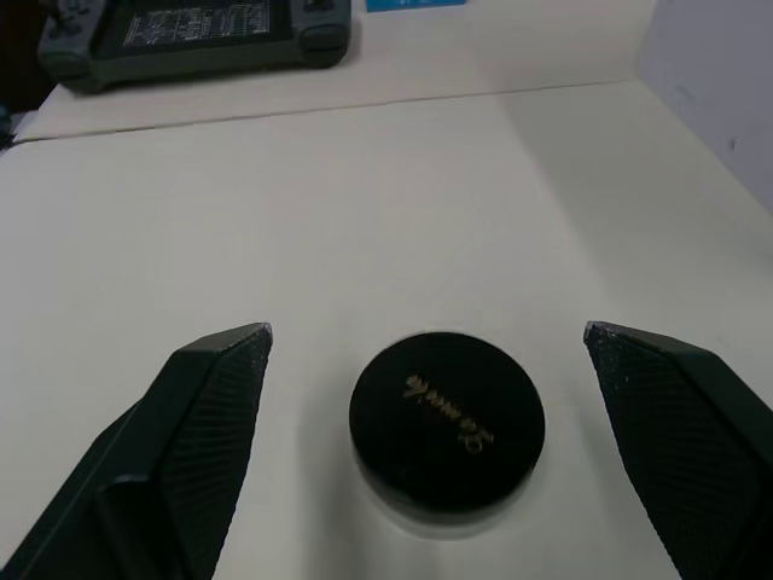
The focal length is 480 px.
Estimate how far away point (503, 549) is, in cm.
11.1
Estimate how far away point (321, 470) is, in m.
0.13
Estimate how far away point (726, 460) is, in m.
0.06
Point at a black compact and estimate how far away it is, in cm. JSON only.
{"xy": [447, 417], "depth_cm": 12.1}
